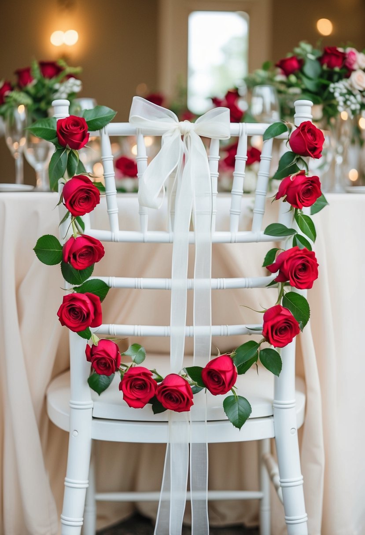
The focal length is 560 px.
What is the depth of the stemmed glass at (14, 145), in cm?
151.2
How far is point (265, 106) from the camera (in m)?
1.600
